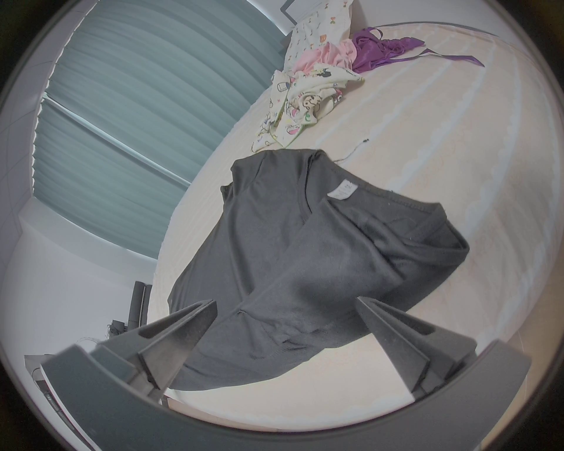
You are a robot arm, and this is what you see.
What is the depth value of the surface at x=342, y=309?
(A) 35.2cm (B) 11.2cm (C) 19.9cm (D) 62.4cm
(B)
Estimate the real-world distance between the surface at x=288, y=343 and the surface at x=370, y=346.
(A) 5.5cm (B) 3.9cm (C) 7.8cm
(C)
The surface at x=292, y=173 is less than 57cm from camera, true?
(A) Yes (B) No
(A)
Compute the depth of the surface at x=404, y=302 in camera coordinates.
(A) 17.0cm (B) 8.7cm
(B)
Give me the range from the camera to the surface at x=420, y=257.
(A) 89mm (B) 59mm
(A)
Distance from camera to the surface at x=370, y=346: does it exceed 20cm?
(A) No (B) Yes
(A)
